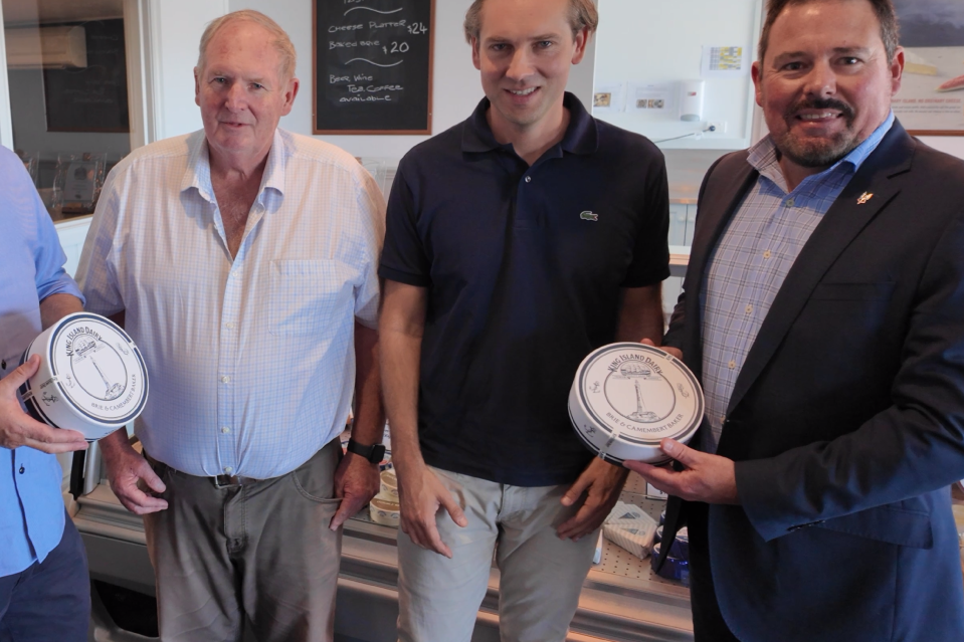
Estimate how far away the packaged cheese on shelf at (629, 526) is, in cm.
173.3
